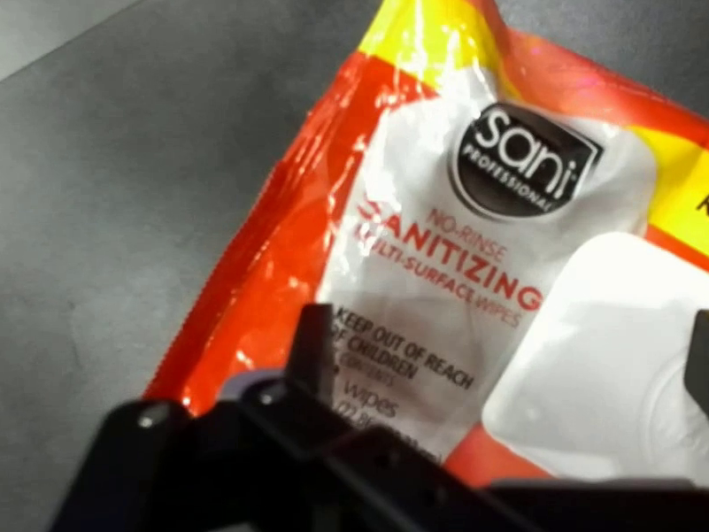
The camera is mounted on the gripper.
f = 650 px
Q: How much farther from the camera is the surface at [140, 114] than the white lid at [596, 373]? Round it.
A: About 2 inches.
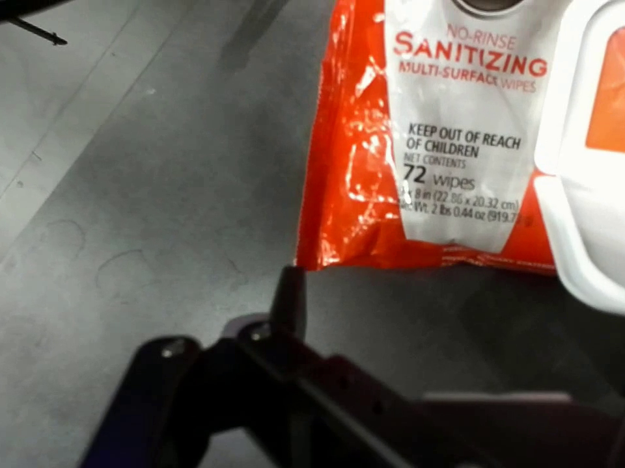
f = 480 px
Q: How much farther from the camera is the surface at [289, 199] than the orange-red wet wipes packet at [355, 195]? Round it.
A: About 2 inches.
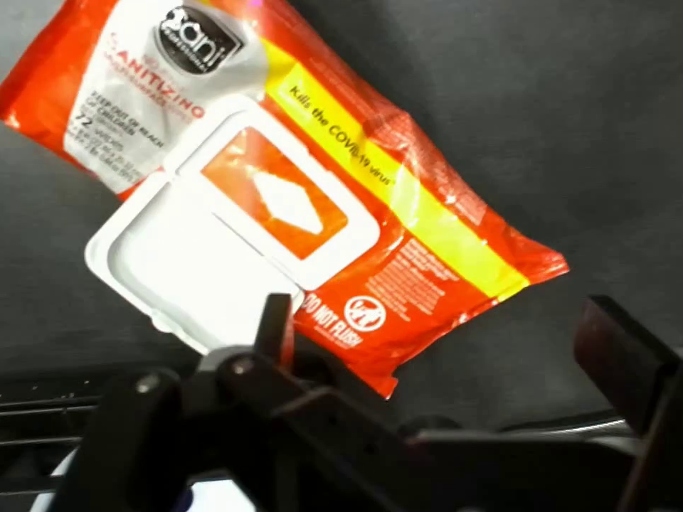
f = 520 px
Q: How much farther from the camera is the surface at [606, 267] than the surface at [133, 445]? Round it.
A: About 10 inches.
